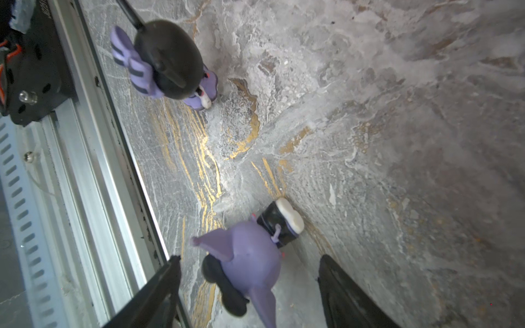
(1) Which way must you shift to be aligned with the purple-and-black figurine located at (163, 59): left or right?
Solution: Left
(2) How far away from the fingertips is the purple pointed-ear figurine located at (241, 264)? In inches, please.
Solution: 0.5 inches
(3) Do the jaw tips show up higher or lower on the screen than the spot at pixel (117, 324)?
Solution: Higher
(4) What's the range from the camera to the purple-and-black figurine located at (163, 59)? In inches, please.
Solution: 3.3 inches
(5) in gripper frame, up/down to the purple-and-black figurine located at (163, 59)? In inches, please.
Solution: 3.5 inches up
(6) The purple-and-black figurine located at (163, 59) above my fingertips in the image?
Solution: Yes
